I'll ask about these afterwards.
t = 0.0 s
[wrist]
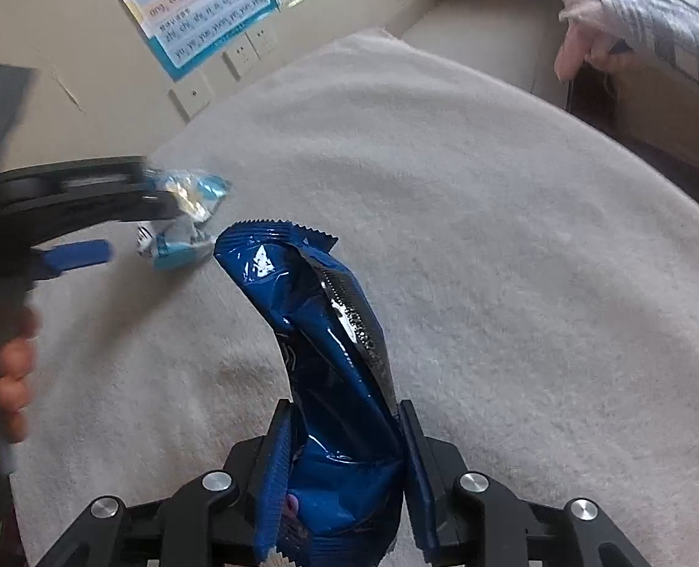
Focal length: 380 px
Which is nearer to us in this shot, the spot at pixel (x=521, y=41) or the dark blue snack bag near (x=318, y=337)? dark blue snack bag near (x=318, y=337)
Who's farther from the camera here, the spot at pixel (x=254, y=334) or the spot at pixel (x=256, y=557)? spot at pixel (x=254, y=334)
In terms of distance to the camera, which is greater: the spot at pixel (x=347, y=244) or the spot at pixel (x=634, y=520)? spot at pixel (x=347, y=244)
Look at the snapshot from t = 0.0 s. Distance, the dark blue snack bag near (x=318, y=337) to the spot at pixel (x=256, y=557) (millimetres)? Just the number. 62
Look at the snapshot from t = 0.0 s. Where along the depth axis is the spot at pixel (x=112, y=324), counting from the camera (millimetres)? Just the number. 240
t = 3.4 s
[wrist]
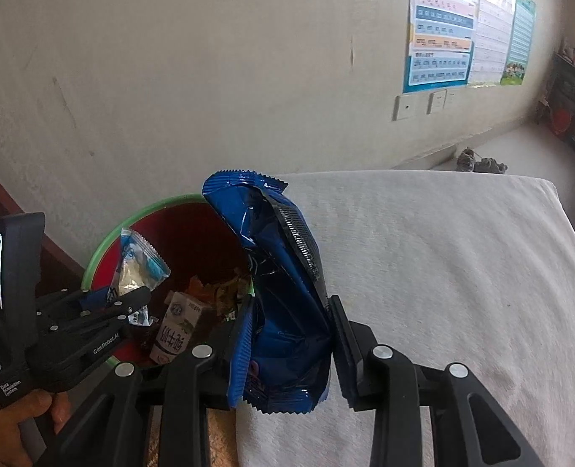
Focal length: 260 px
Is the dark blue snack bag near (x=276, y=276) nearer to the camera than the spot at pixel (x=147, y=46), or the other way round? dark blue snack bag near (x=276, y=276)
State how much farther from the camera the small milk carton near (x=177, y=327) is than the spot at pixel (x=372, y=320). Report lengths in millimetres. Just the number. 78
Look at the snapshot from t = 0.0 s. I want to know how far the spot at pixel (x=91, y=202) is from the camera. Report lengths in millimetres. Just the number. 133
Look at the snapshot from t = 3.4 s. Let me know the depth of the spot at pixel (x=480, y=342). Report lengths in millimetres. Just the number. 198
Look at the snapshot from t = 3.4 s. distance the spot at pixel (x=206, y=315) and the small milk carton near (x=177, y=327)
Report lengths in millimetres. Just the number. 46
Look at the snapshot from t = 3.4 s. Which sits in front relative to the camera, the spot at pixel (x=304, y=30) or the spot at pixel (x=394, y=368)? spot at pixel (x=394, y=368)
